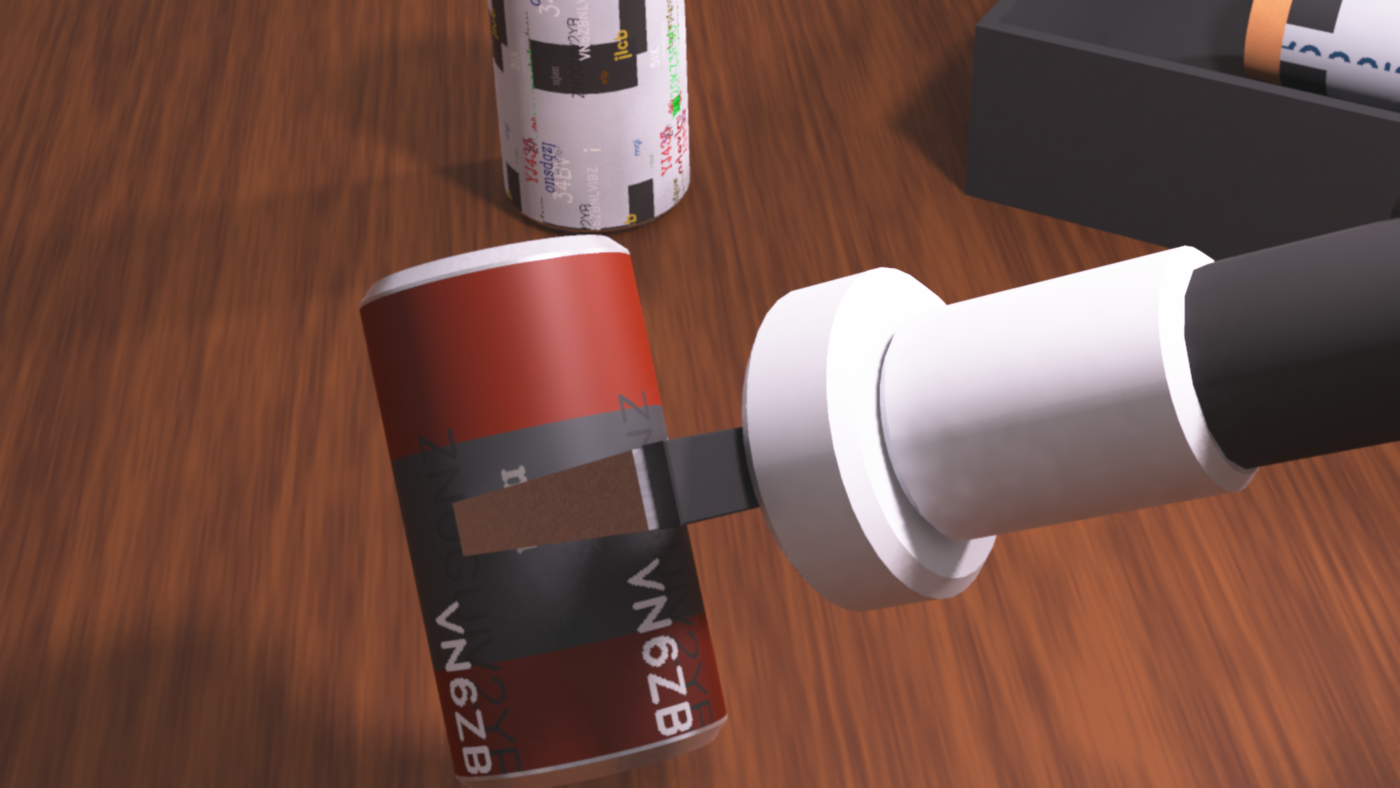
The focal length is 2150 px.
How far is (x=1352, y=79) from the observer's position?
34.28 inches

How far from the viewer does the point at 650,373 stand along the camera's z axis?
50.8cm

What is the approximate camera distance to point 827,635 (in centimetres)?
65.7

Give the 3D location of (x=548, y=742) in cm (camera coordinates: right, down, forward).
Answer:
(-3.4, 7.8, 48.0)

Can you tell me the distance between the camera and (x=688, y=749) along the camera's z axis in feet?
1.618

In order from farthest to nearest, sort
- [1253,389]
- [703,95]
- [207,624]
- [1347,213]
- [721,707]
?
[703,95] > [1347,213] > [207,624] > [721,707] > [1253,389]

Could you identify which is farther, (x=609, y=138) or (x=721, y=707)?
(x=609, y=138)

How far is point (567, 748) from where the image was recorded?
0.479 m

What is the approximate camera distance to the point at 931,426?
42.8 cm

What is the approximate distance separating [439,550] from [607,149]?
34.6 cm

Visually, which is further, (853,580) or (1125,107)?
(1125,107)

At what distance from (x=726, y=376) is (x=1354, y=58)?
30.2cm

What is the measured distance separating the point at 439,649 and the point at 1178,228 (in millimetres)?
417

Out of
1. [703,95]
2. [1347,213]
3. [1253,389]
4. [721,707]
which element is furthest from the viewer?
[703,95]

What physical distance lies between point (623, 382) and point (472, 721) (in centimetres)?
8.5

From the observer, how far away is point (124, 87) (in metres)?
0.940

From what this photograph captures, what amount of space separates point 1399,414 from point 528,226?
0.499m

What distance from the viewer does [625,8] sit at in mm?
778

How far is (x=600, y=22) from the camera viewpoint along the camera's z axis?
77.8 centimetres

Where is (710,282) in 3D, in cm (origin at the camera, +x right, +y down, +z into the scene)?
(0.4, -4.2, 81.0)

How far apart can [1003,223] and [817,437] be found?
1.395 feet

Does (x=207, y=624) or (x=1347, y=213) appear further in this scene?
(x=1347, y=213)

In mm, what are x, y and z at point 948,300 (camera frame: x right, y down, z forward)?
(92, -35, 797)
